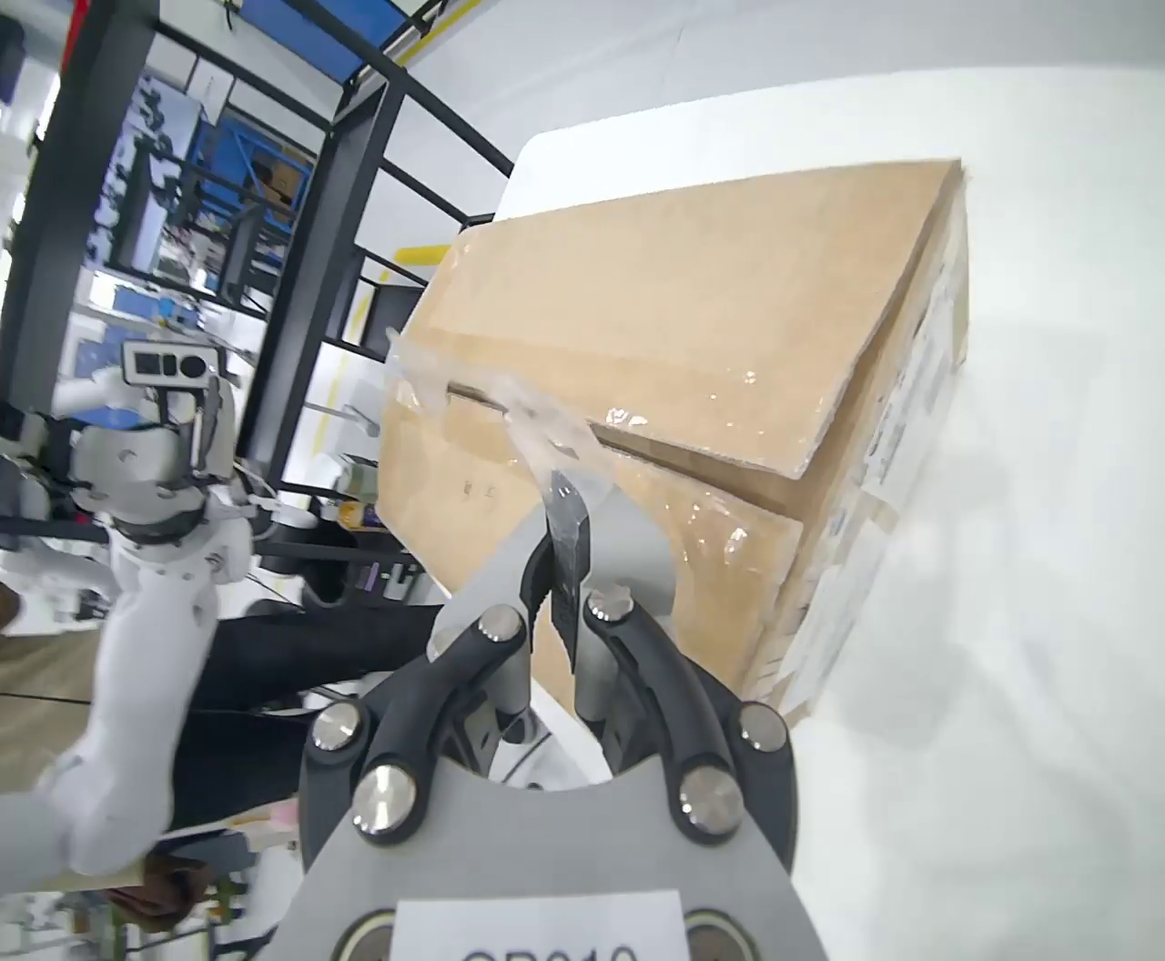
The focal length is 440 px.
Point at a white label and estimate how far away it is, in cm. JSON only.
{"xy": [641, 925], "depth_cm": 5.1}
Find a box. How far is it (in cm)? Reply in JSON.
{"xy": [762, 338], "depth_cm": 15.6}
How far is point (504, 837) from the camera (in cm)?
6.0
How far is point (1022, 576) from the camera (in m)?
0.22
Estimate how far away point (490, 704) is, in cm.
7.9
